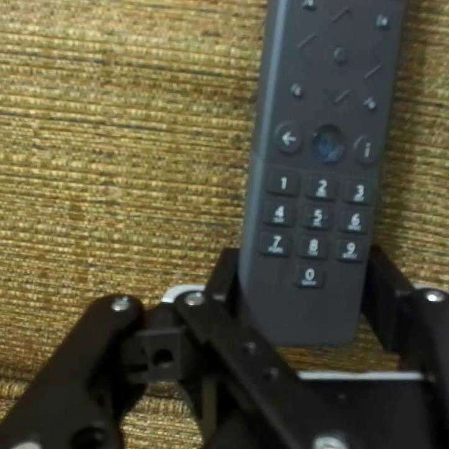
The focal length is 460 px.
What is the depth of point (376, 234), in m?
0.167
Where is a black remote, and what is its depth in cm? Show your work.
Pixel: (331, 44)
Edge pixels: (251, 162), (379, 177)
Size in pixels = sqrt((379 - 251)**2 + (177 - 162)**2) = 129 px
Real size ~ 4.1 cm
Depth = focal length * real size / size in pixels = 460 * 4.1 / 129 = 14.6 cm
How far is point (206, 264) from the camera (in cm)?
17.0
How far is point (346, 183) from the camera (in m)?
0.144
